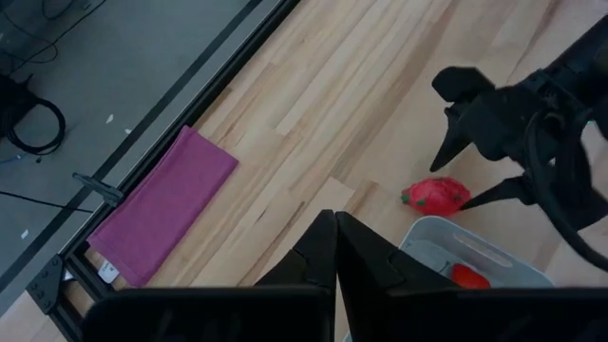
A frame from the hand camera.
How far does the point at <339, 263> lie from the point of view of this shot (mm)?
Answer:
90 mm
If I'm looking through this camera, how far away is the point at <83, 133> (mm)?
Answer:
1734 mm
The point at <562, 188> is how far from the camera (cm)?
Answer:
24 cm
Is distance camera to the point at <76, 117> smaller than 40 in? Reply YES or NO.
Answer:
NO
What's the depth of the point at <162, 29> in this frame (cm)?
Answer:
195 cm
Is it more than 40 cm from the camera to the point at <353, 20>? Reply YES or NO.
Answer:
YES
